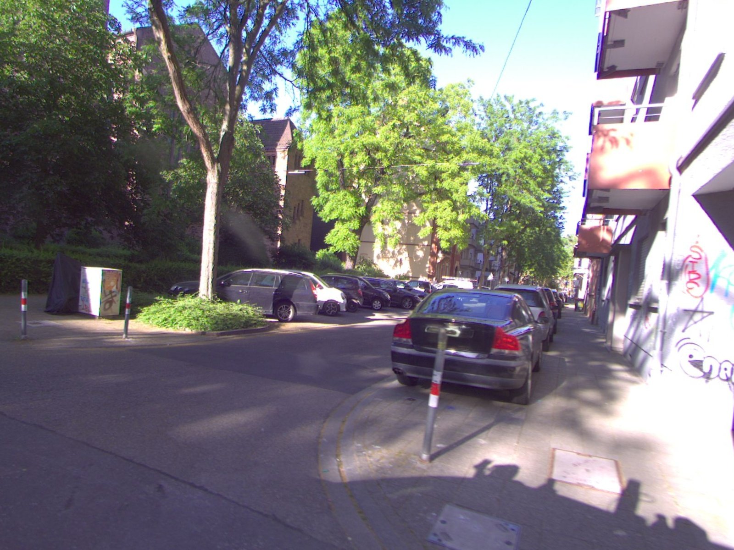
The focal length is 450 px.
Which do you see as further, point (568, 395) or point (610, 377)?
point (610, 377)

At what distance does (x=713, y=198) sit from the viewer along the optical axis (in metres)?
5.92

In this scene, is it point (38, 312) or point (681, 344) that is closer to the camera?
point (681, 344)

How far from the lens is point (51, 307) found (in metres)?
9.80

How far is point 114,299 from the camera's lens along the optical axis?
33.3 ft

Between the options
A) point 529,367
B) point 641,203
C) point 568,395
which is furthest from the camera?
point 641,203

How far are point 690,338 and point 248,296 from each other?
10930 millimetres

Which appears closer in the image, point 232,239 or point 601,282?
point 601,282

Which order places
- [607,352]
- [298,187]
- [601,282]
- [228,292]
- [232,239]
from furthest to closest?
[298,187], [232,239], [601,282], [228,292], [607,352]

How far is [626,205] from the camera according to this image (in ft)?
30.1

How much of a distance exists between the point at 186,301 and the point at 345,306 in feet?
23.3

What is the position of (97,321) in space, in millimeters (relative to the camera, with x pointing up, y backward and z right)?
(-997, -9660, -5934)

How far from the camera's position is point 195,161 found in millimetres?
12775

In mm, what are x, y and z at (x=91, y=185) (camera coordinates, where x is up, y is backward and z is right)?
(2834, -14522, -9043)

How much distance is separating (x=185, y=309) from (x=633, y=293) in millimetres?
10568

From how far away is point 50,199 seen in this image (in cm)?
1306

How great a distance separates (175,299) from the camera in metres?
11.7

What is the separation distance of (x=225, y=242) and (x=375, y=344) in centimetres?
1602

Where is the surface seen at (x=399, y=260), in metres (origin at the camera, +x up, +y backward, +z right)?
(1.57, -51.79, 3.65)

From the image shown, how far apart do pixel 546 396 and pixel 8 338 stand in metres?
8.60

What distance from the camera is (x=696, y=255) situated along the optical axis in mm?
6017

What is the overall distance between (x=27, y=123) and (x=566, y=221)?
57880 millimetres

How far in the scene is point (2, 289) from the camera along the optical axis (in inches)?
462
